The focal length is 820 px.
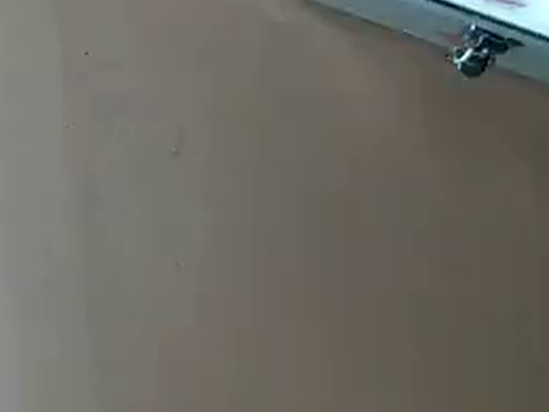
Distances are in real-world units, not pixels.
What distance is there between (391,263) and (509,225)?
9.3cm

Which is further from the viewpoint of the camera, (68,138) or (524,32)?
(68,138)

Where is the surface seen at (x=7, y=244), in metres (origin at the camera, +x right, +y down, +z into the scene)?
(-0.207, 0.030, 0.613)

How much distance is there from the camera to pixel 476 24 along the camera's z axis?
0.519 m

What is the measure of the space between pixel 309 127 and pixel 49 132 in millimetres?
197

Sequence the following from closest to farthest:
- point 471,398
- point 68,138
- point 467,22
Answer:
point 467,22 < point 68,138 < point 471,398

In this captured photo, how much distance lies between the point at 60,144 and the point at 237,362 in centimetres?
21.7

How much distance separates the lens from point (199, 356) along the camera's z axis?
2.091ft

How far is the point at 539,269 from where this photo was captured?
65.4 cm

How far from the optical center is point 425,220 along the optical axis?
0.642 metres

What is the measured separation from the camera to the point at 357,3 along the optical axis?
57.0 centimetres

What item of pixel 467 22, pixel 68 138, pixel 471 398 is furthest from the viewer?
pixel 471 398

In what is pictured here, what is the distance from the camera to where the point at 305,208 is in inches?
24.87

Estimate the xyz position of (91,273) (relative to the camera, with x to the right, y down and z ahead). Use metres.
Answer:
(-0.142, 0.052, 0.622)

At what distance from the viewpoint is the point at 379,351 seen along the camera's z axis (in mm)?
650

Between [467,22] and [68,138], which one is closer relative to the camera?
[467,22]

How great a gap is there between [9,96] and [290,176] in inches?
8.74

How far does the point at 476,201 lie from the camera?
64.4 centimetres

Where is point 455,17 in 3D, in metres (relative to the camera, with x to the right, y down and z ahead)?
(0.109, -0.116, 0.521)

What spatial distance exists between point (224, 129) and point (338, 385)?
0.713 feet

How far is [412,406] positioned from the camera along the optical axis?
2.157 feet

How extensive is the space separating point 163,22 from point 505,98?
0.262 m
